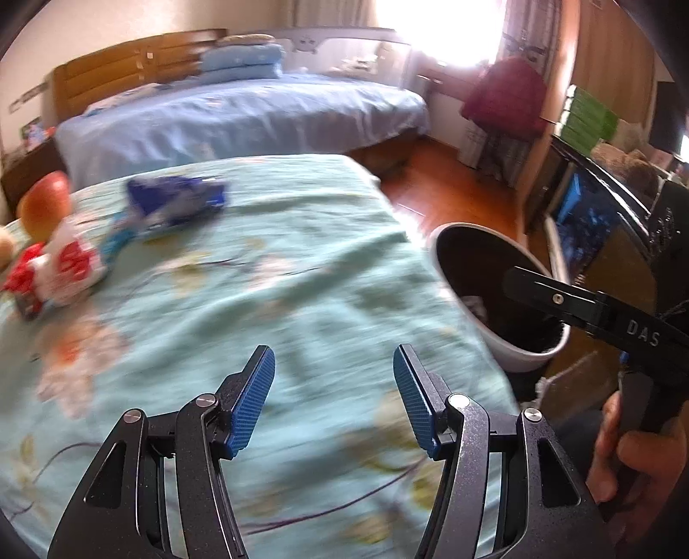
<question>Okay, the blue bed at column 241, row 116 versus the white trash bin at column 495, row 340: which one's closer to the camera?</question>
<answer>white trash bin</answer>
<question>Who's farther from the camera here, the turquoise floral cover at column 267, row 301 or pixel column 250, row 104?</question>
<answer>pixel column 250, row 104</answer>
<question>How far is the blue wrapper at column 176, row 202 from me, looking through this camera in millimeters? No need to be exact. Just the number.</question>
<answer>191</answer>
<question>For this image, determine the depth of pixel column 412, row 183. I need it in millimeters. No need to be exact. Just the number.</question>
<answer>1493</answer>
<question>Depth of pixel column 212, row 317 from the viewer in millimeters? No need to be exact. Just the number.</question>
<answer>156</answer>
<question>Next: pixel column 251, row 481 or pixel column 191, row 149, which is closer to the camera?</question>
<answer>pixel column 251, row 481</answer>
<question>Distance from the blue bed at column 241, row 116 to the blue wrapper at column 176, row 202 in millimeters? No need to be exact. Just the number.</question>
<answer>418</answer>
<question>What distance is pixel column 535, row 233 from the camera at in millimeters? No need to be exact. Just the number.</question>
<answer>938</answer>
